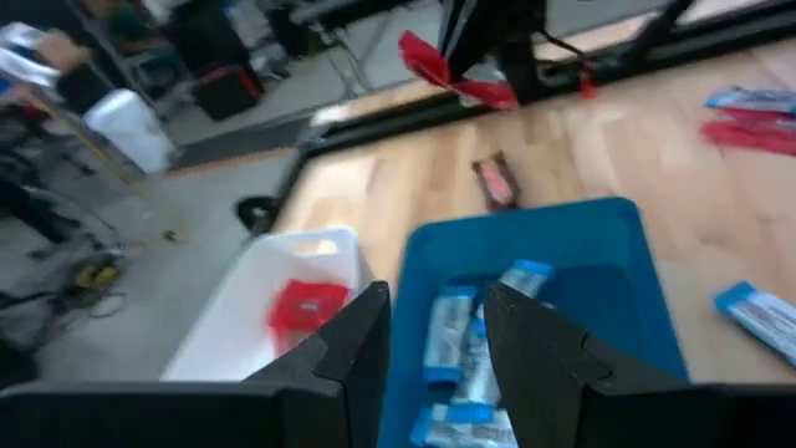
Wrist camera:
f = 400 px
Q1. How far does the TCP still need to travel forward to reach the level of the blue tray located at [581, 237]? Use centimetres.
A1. 21.6 centimetres in the pointing direction.

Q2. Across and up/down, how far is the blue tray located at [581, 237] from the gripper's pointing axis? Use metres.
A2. Go 0.139 metres to the right and 0.066 metres down.

